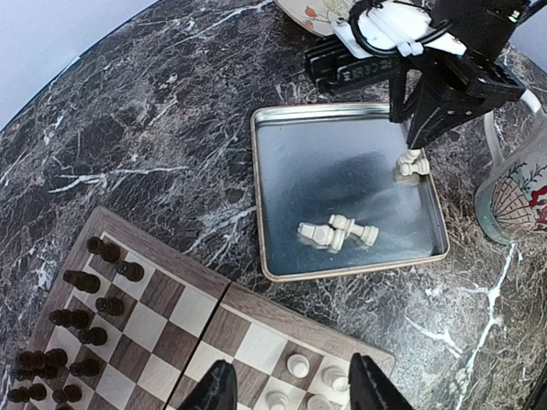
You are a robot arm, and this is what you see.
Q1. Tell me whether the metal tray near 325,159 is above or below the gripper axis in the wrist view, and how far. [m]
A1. 0.006 m up

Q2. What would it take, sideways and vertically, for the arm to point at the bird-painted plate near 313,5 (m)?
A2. 0.034 m right and 0.189 m up

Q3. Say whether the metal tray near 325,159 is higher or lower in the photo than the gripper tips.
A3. Higher

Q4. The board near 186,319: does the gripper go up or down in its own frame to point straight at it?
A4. Down

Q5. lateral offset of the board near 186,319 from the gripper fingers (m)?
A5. 0.079 m left

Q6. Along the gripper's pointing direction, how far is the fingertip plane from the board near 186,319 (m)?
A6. About 0.104 m

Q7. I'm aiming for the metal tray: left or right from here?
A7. Right

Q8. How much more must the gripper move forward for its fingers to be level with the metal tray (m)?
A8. About 0.230 m

